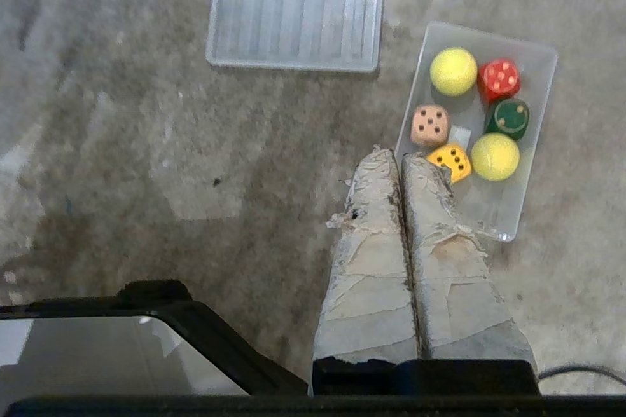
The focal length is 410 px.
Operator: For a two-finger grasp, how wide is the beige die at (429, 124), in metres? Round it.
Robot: 0.06 metres
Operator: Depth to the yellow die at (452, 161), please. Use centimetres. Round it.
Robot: 56 centimetres
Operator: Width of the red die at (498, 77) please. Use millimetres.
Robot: 58 millimetres
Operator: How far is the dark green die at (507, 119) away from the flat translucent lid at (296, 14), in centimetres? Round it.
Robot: 37 centimetres
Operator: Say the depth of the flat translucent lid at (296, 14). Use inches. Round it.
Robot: 26 inches
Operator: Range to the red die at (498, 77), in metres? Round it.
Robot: 0.57 metres
